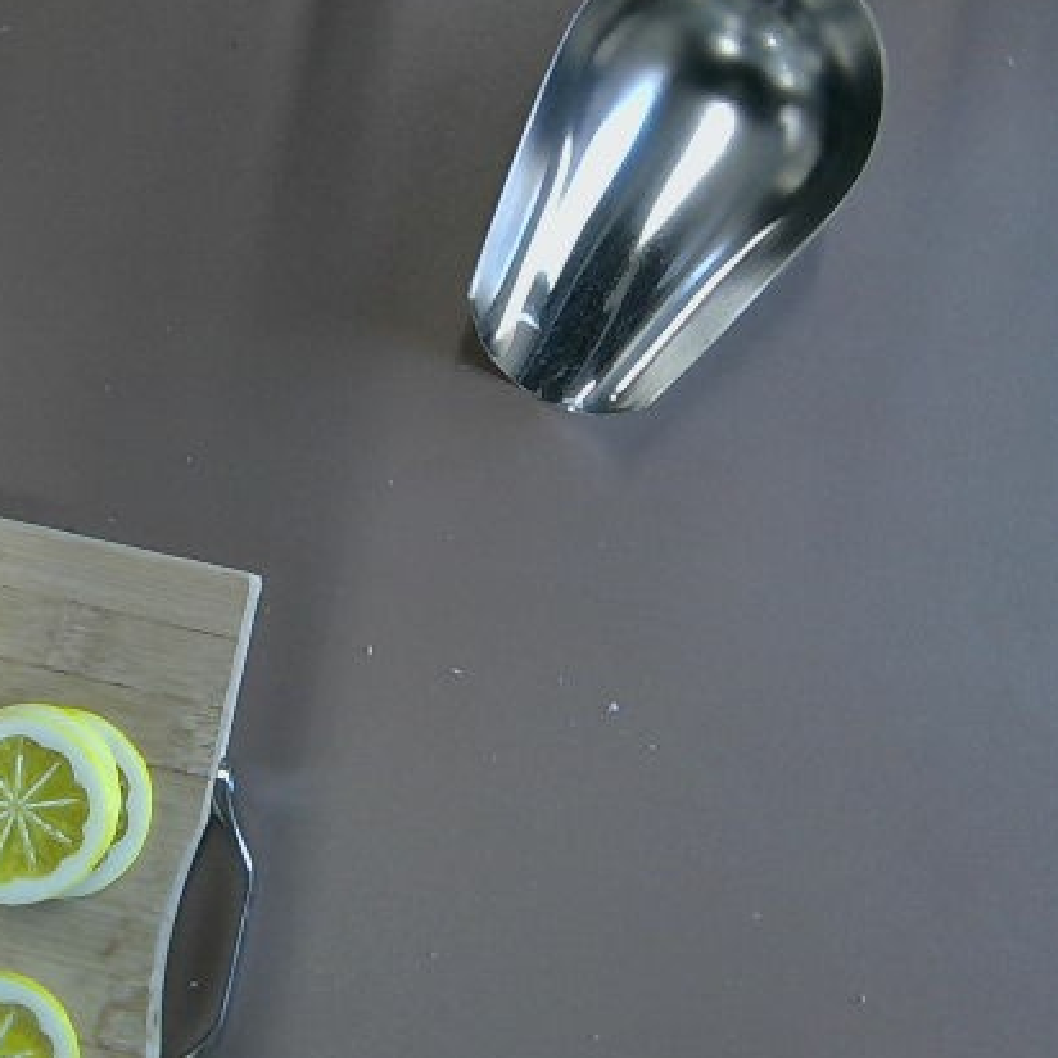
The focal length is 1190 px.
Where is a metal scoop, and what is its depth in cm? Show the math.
Position in the image: (679, 168)
Edges: (543, 78), (847, 196)
Size in the image = √((847 - 543)² + (196 - 78)²) = 326 px
Physical size ≈ 9.7 cm
Depth = focal length × physical size / size in the image = 1190 × 9.7 / 326 = 35.4 cm
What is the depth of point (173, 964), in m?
0.387
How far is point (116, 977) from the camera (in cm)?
37.4
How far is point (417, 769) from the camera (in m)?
0.388
